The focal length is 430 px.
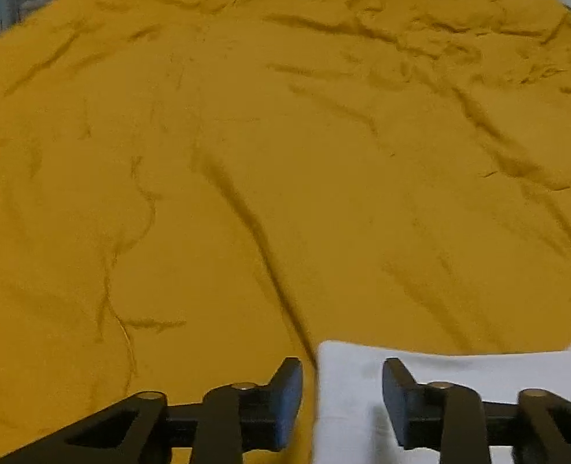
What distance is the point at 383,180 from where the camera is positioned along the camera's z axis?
347mm

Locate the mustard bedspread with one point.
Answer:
[282,139]

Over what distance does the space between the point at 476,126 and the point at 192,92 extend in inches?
12.69

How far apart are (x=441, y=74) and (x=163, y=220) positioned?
1.535 ft

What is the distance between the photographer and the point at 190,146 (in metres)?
0.357

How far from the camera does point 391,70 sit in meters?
0.568

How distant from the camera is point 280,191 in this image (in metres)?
0.319

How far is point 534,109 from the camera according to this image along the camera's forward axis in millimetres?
521

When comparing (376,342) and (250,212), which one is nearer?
(376,342)

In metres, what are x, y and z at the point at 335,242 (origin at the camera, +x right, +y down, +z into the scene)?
(0.033, 0.007, 0.284)

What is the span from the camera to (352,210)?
0.311 m

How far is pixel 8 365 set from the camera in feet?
0.615

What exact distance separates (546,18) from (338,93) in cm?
92.8

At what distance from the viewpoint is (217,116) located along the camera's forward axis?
1.334 ft

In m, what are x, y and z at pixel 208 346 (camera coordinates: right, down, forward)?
(-0.040, 0.058, 0.214)

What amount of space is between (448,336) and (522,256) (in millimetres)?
112

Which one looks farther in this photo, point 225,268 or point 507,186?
point 507,186
